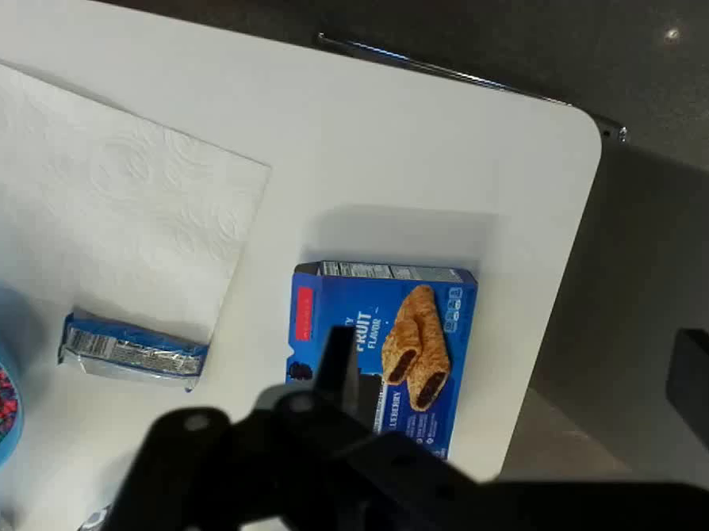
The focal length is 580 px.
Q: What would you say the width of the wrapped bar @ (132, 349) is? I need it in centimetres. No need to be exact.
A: 5 centimetres
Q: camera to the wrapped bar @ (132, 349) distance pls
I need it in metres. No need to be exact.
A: 0.52 metres
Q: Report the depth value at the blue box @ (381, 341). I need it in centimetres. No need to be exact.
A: 54 centimetres
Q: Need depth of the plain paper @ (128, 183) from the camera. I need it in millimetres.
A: 483 millimetres
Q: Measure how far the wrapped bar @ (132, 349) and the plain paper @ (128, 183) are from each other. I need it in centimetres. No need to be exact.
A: 15 centimetres
